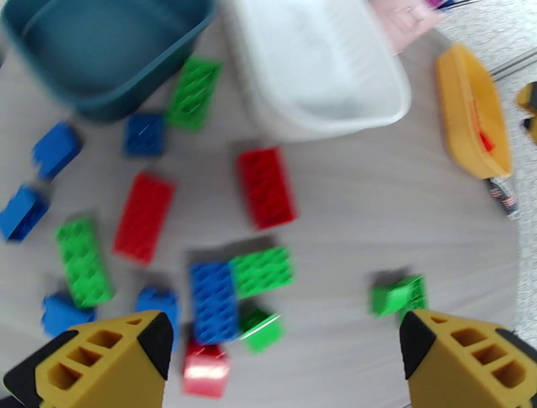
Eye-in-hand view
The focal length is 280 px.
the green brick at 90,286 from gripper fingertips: 16 centimeters
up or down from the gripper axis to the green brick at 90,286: Down
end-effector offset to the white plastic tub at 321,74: Right 5 centimeters, up 7 centimeters, forward 28 centimeters
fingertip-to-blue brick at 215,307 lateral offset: Left 5 centimeters
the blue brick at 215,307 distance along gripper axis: 8 centimeters
